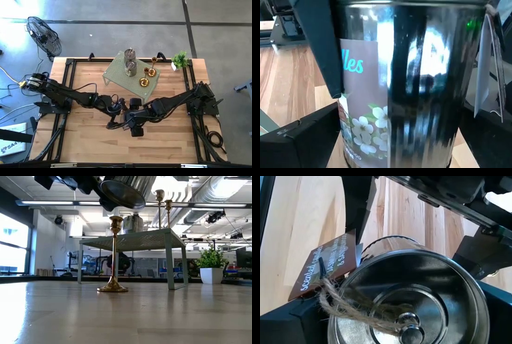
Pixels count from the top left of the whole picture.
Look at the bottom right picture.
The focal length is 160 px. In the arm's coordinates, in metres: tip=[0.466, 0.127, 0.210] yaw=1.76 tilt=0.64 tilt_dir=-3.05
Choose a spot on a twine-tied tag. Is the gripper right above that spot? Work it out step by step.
Twine-tied tag: pixel (327, 264)
Going straight down, the gripper lands at: (404, 280)
Error right in the picture ~ -0.050 m
Error up in the picture ~ 0.010 m
Picture right, in the arm's axes = (cos(yaw), sin(yaw)) = (cos(1.76), sin(1.76)) = (-0.188, 0.982)
Picture up, in the arm's axes = (-sin(yaw), cos(yaw)) = (-0.982, -0.188)
Move = error right * picture right + error up * picture up = -0.050 * (-0.188, 0.982) + 0.010 * (-0.982, -0.188) = (0.000, -0.051) m
New position = tip + move = (0.466, 0.127) + (0.000, -0.051) = (0.466, 0.076) m
Distance to move = sqrt(0.000**2 + (-0.051)**2) = 0.051 m
Lined up (within 0.02 m)? 0.051 >= 0.02, so no
